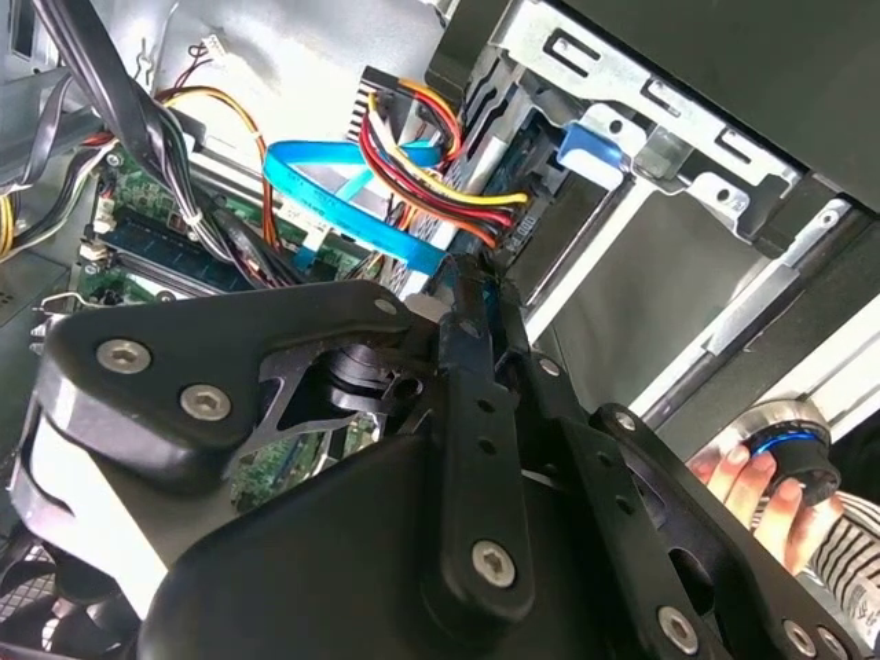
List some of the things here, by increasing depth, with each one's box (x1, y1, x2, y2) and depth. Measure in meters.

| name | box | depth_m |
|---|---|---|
| multicolored power cable | [359, 81, 528, 248] | 0.148 |
| black cable bundle | [15, 74, 73, 188] | 0.201 |
| black cable bundle | [34, 0, 199, 221] | 0.202 |
| black cable bundle | [194, 186, 308, 287] | 0.246 |
| black cable bundle | [14, 148, 99, 246] | 0.292 |
| green circuit board | [77, 267, 155, 305] | 0.322 |
| green circuit board | [232, 414, 377, 513] | 0.414 |

